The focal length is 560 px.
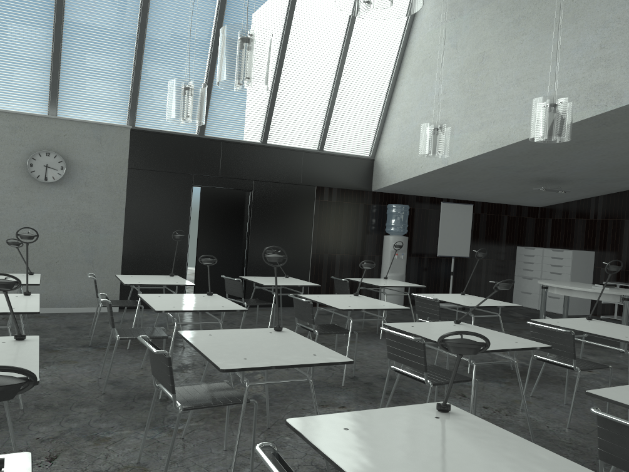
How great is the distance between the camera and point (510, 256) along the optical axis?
1099cm

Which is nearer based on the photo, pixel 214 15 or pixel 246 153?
pixel 214 15

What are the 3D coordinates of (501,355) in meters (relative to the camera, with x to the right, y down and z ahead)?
(1.23, 0.79, 3.66)

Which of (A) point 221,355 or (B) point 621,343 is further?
(B) point 621,343

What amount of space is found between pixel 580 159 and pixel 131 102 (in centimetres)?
615

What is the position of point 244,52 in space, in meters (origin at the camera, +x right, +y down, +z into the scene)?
(-0.46, -1.20, 3.64)

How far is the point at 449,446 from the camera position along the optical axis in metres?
1.77

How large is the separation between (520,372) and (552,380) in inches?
12.9

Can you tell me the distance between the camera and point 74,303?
732 centimetres

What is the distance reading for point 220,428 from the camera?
11.7 ft

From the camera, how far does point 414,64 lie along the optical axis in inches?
342

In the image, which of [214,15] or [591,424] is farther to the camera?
[214,15]

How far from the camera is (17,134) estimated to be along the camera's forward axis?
6.95 meters

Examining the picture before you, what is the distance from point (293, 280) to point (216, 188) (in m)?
2.23

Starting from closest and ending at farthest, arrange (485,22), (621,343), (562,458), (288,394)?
(562,458) → (288,394) → (621,343) → (485,22)

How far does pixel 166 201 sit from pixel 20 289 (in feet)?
10.1

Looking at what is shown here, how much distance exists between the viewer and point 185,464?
3.02 m

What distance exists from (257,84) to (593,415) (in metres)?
3.56

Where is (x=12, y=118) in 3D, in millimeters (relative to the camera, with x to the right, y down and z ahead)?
(-3765, -1462, 6915)

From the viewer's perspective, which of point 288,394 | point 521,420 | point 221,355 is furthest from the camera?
point 288,394

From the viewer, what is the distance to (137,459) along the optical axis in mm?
3009

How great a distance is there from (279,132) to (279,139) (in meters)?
0.13

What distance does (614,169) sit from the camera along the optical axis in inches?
320
